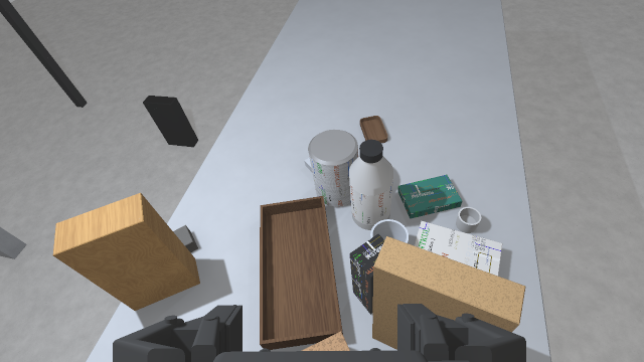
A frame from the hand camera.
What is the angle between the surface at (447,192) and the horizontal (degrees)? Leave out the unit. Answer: 0
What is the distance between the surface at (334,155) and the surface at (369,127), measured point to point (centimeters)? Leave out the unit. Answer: 21
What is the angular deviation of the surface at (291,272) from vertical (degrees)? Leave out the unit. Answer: 90
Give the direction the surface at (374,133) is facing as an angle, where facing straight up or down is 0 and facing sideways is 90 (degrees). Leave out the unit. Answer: 1
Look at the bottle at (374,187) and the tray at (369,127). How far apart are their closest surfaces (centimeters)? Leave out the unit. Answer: 12
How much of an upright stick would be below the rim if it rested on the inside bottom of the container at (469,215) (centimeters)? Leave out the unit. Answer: 2
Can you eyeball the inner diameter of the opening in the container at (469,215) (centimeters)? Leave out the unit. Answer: 3
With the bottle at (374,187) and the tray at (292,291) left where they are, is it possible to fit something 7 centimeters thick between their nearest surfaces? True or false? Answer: false
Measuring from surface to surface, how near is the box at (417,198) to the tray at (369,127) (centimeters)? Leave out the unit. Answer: 12
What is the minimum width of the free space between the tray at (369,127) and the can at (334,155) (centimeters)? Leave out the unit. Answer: 8
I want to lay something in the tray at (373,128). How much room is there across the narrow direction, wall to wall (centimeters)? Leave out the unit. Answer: 4
